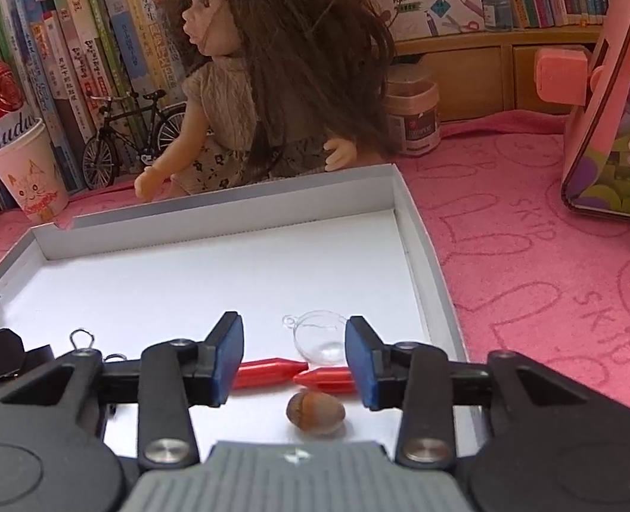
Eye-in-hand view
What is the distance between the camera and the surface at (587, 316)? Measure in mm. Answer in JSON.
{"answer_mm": 194}
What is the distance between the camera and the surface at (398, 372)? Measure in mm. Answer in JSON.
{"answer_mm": 97}
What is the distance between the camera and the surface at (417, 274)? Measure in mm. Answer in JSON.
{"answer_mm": 237}
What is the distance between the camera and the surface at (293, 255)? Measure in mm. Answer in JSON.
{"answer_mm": 282}
